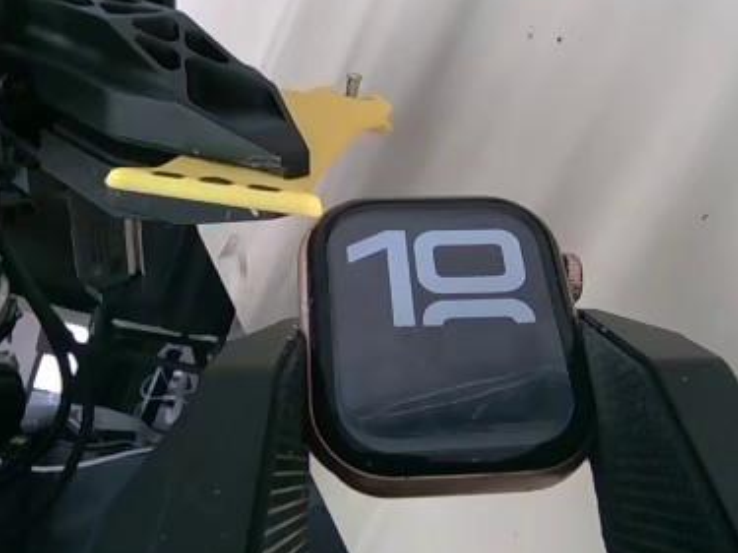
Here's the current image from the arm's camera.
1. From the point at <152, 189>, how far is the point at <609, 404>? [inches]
2.9in
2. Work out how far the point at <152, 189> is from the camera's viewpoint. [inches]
4.6in
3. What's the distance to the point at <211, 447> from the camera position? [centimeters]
7.0cm
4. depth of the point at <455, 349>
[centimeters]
9.5cm
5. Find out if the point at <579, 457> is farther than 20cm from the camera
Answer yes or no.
No
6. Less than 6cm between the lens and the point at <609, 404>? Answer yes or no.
No
